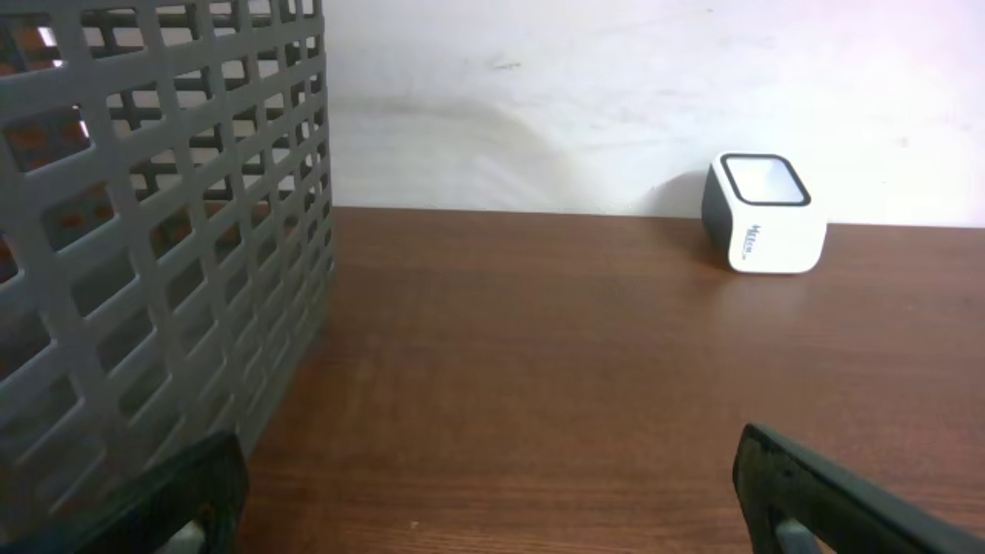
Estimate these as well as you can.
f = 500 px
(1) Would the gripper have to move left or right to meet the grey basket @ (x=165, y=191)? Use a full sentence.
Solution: Relative to my fingers, the grey basket @ (x=165, y=191) is on my left.
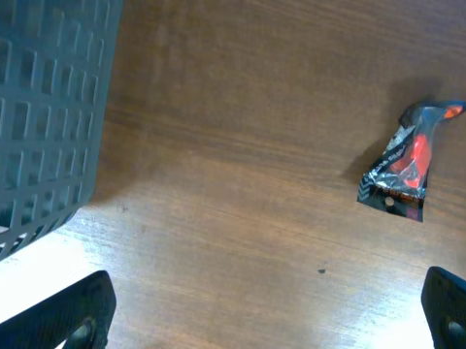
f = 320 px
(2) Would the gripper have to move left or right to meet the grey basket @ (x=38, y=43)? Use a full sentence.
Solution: Relative to my fingers, the grey basket @ (x=38, y=43) is on my left.
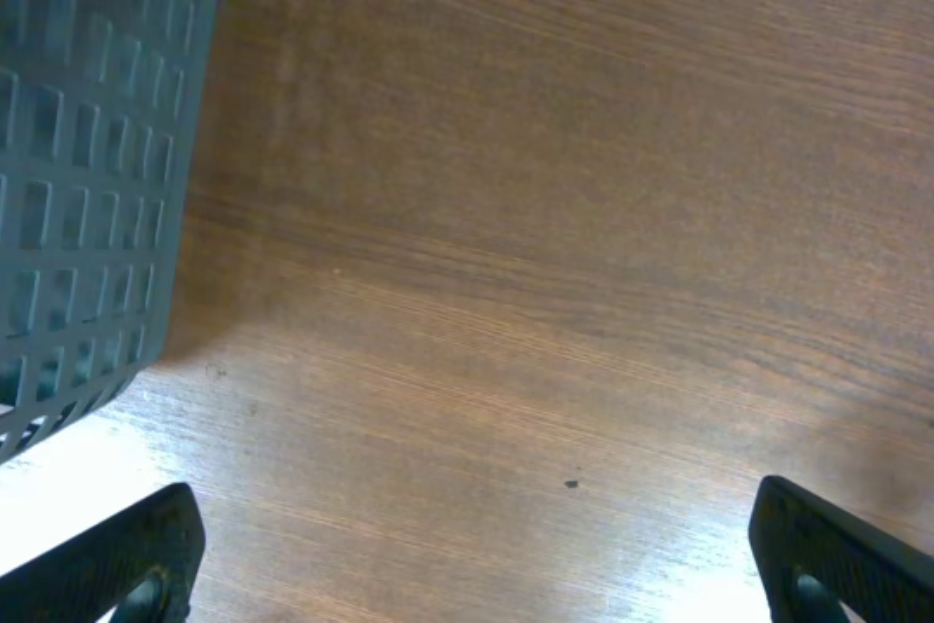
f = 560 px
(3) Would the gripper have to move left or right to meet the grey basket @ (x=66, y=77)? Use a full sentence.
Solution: Relative to my fingers, the grey basket @ (x=66, y=77) is on my left.
